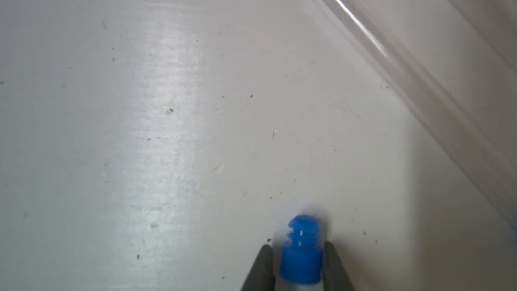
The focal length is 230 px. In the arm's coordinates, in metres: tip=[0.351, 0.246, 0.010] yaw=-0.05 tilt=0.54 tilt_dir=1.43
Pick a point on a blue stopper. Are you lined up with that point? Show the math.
Blue stopper: at (302, 250)
Spot straight below the gripper: (294, 259)
Gap right in the picture ~ 0.003 m
Gap up in the picture ~ 0.006 m
Picture right, in the arm's axes = (cos(yaw), sin(yaw)) = (cos(-0.05), sin(-0.05)) = (0.999, -0.050)
Picture up, in the arm's axes = (-sin(yaw), cos(yaw)) = (0.050, 0.999)
Move = gap right * picture right + gap up * picture up = 0.003 * (0.999, -0.050) + 0.006 * (0.050, 0.999) = (0.003, 0.006) m
Goal = tip + move = (0.351, 0.246) + (0.003, 0.006) = (0.354, 0.252) m
Distance to move = sqrt(0.003**2 + 0.006**2) = 0.007 m
Lined up (within 0.02 m)? 0.007 < 0.02, so yes
